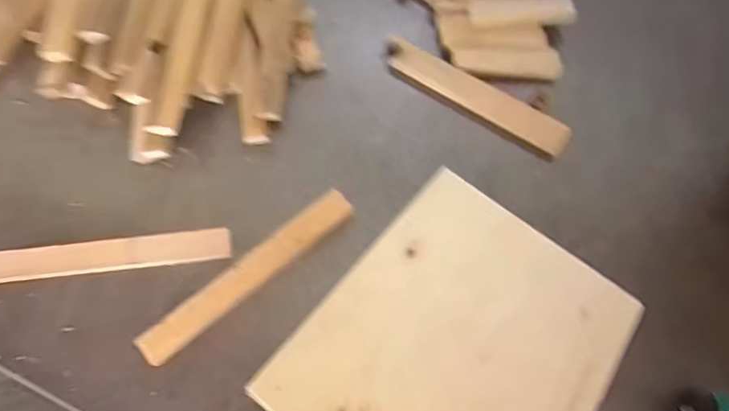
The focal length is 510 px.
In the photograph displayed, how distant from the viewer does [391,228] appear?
0.62m

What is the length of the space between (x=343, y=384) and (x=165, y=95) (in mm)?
418

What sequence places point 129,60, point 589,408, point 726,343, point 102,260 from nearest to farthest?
point 589,408 → point 102,260 → point 129,60 → point 726,343

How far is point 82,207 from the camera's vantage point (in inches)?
25.13

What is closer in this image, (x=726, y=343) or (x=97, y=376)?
(x=97, y=376)

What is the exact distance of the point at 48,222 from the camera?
2.178 feet

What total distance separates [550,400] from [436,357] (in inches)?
4.94

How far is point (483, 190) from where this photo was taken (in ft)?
2.24

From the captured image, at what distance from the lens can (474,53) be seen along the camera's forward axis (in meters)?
0.76

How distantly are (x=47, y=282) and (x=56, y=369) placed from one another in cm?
10.2

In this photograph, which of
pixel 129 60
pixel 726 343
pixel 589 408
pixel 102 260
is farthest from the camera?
pixel 726 343

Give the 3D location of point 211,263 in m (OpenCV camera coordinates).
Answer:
(-0.187, 0.071, 0.626)

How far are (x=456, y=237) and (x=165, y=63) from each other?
434 millimetres

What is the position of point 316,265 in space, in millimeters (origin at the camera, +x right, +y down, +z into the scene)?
(-56, 70, 605)

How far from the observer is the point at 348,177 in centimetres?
67.5

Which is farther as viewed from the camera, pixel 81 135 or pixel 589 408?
pixel 81 135

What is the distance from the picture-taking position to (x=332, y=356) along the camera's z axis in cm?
51.1

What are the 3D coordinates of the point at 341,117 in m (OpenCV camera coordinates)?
(-0.031, -0.121, 0.695)

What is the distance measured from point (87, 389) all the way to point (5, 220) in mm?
248

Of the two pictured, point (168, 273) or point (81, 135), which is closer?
point (168, 273)

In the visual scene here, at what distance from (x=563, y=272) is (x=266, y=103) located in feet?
1.44

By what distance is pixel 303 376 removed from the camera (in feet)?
1.65

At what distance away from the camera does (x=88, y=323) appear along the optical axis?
601mm
